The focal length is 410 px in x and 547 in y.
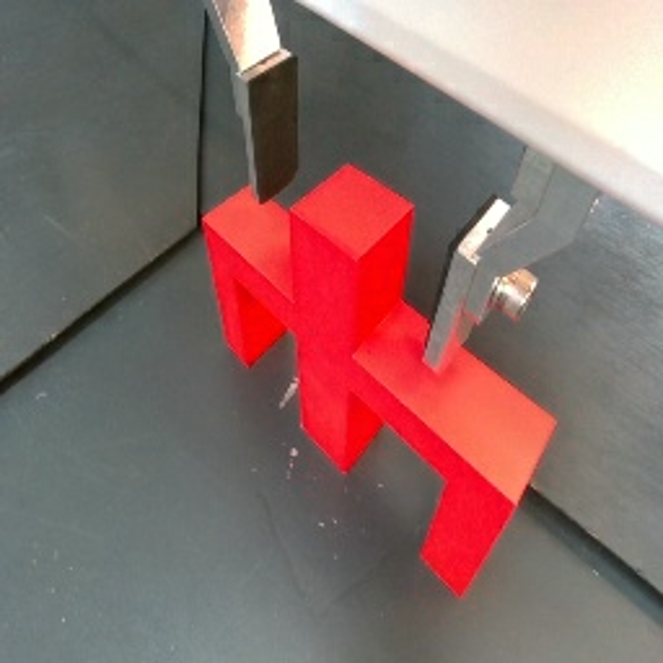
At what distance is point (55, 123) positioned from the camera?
237 mm

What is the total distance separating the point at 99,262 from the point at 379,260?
7.60 inches

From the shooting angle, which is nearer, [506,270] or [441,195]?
[506,270]

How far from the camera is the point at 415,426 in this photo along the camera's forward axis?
0.137 metres

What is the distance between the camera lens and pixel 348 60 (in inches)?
9.27

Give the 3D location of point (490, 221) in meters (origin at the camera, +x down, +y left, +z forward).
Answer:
(-0.025, -0.050, 0.120)

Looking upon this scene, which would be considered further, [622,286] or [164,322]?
[164,322]

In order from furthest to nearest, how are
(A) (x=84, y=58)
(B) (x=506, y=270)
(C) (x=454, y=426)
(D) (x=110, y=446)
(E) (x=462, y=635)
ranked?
(A) (x=84, y=58), (D) (x=110, y=446), (E) (x=462, y=635), (C) (x=454, y=426), (B) (x=506, y=270)

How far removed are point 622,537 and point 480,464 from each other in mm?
94

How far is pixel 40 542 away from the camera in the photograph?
0.178m

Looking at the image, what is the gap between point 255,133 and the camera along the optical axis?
12.6 cm

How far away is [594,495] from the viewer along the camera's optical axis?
0.173 metres

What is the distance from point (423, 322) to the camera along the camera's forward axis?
0.500 ft

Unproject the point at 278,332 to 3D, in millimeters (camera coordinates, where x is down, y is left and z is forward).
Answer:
(-1, 27, 239)

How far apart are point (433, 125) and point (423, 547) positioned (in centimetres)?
15.6

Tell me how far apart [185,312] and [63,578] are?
12.3 centimetres

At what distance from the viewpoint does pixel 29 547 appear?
0.177 m

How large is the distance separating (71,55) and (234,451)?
8.12 inches

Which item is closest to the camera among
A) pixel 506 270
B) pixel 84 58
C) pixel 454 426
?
pixel 506 270

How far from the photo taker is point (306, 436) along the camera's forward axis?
8.17 inches

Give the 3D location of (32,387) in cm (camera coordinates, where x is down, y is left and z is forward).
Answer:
(2.2, 16.1, 22.2)

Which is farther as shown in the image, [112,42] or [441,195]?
[112,42]

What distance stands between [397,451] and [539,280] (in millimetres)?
91
